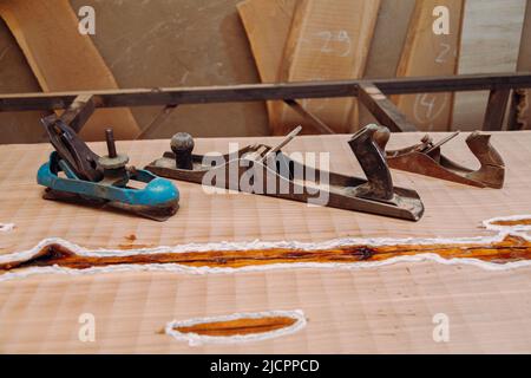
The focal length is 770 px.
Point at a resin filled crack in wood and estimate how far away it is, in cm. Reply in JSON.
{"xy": [238, 326], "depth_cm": 90.5}
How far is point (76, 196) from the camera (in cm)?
115.3
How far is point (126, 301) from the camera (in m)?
0.940
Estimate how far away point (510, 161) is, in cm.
129.9
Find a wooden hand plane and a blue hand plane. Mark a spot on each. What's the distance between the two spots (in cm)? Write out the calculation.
Wooden hand plane: at (295, 175), depth ≈ 120.9 cm
Blue hand plane: at (102, 176), depth ≈ 113.3 cm
Difference in the image plane ≈ 28.7 cm
Depth difference = 120.9 - 113.3 = 7.6 cm
Straight-line distance = √(difference in the image plane² + depth difference²) = √(28.7² + 7.6²) = 29.7 cm
